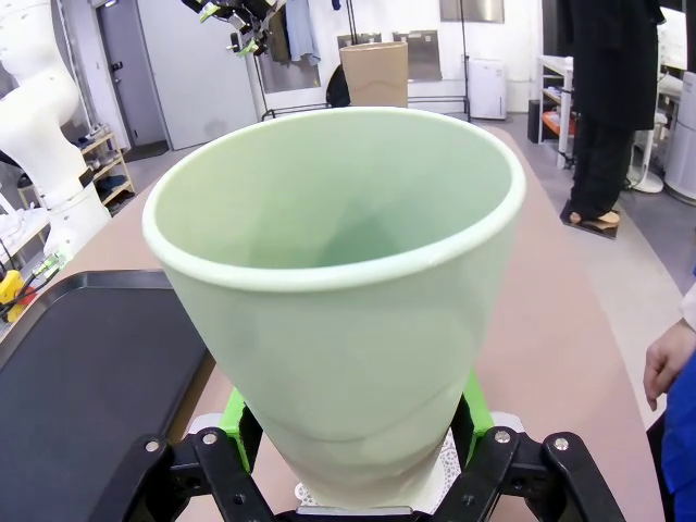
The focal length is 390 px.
Estimate the distance from the camera to the mint cup at <338, 295>. Roughly 5.4 cm.
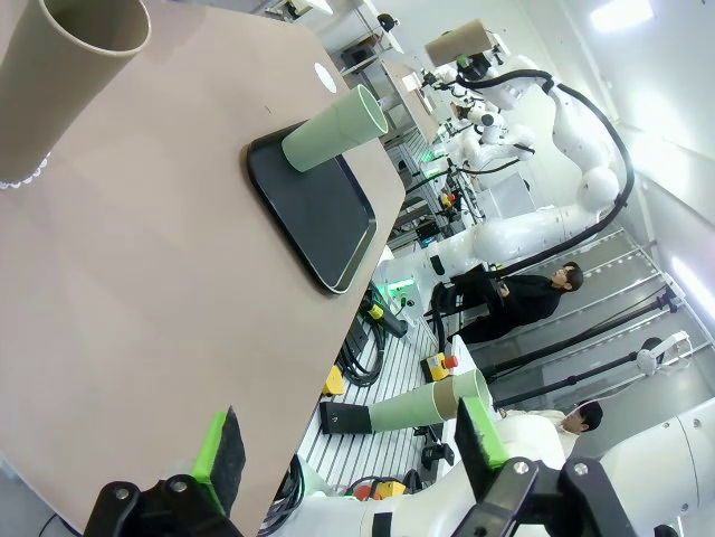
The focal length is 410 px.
Estimate the distance from the camera to the mint cup at <334, 128>. Roughly 57.1 cm.
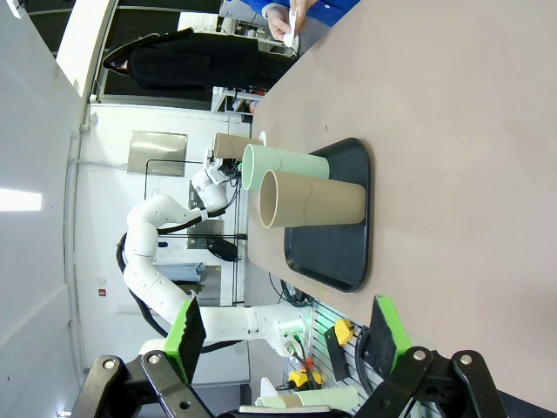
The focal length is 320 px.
Estimate the distance from the camera to the tray at <348, 260>. Roughly 53.7 cm.
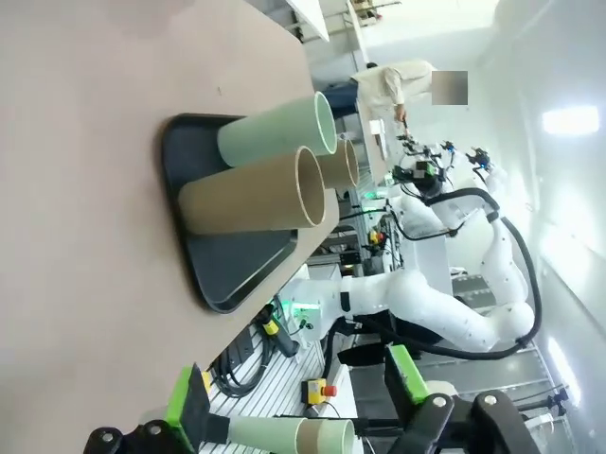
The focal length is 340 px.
Estimate the distance from the camera to the cups at <251, 194>. Roughly 33.3 cm.
